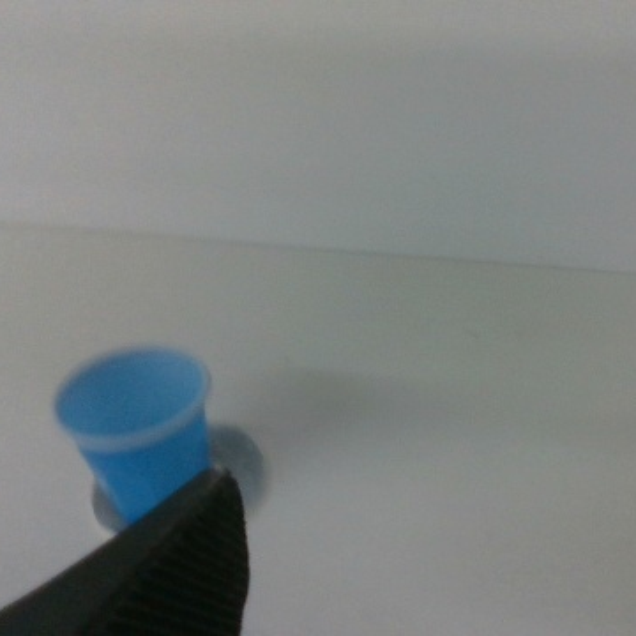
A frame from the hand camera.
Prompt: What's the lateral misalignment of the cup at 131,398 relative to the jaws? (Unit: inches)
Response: Probably 6.6 in left.

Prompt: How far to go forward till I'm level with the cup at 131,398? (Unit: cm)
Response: Roughly 26.8 cm ahead of the tips.

